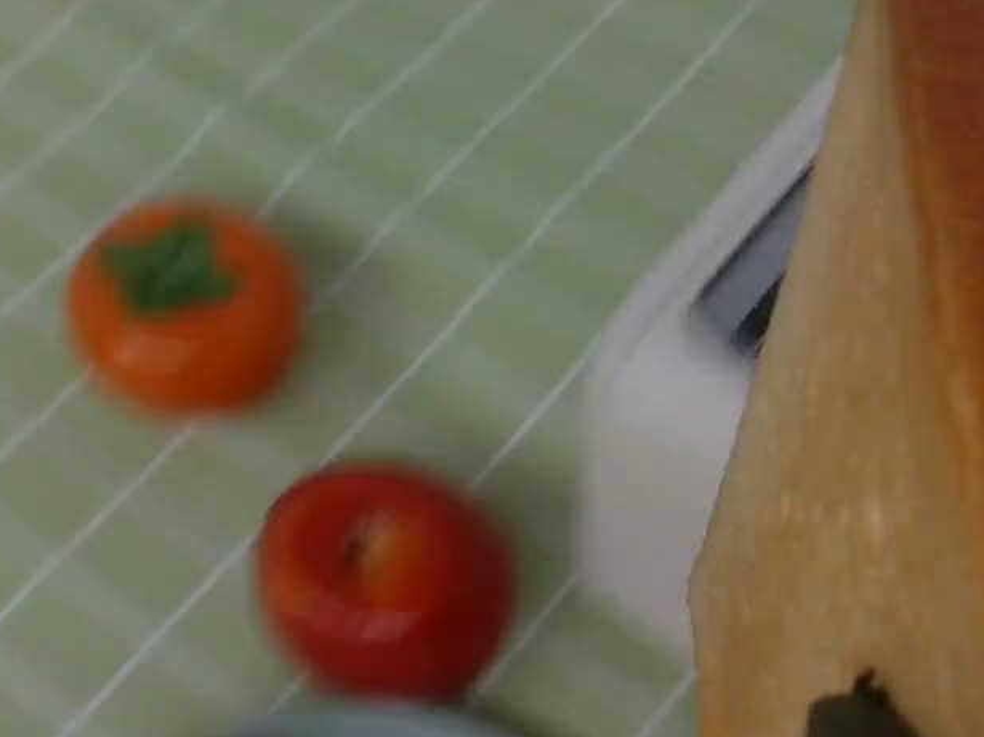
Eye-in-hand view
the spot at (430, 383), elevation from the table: 0.0in.
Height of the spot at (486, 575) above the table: 2.7in.
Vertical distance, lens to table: 17.0in.
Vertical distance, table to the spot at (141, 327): 2.3in.
